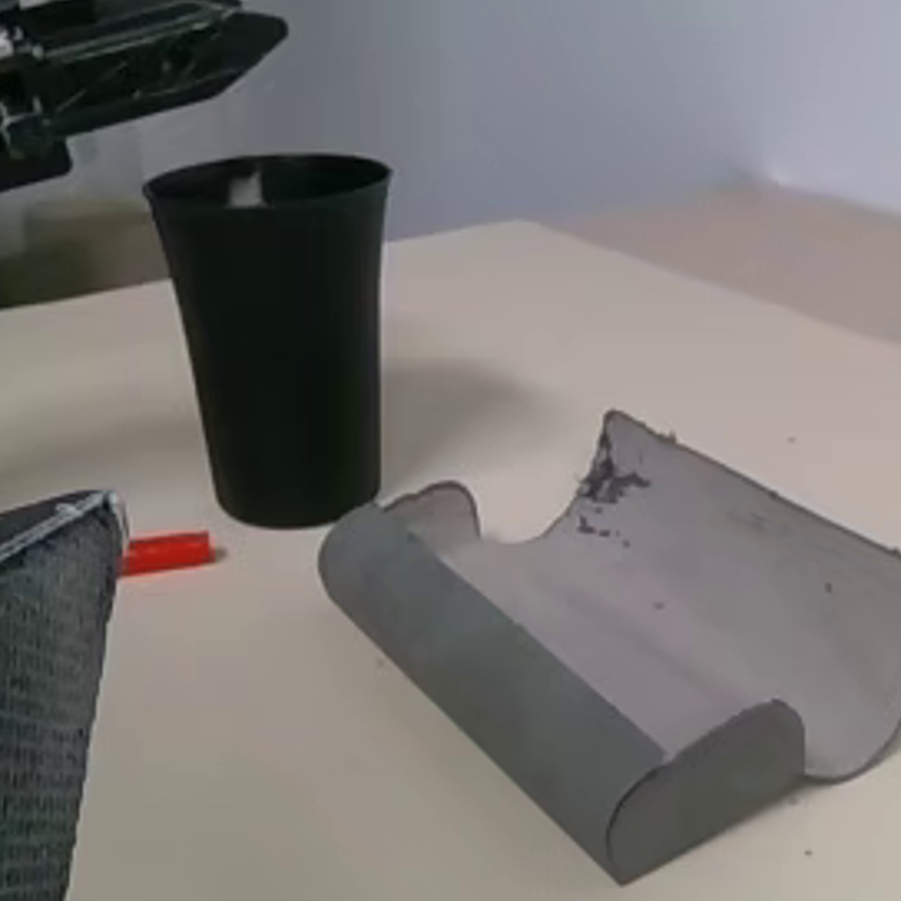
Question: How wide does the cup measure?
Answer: I'd say 6.5 cm.

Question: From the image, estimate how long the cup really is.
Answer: About 12.8 cm, I think.

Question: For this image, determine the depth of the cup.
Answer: 41.7 cm from the camera.

